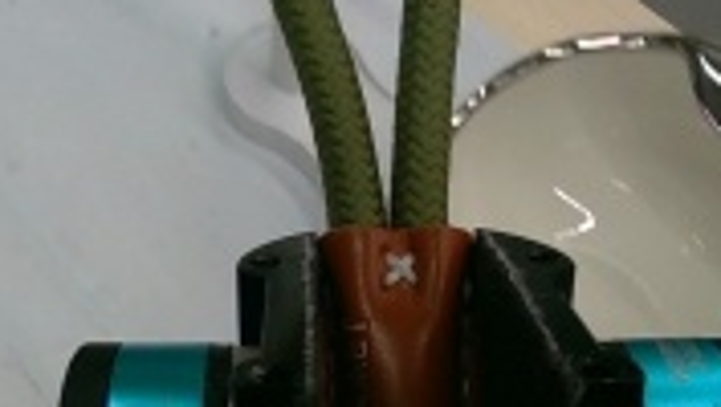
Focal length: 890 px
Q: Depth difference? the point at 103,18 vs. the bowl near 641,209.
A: 85 mm
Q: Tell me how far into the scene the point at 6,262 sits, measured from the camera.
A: 318 mm
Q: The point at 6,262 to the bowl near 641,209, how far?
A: 224 mm
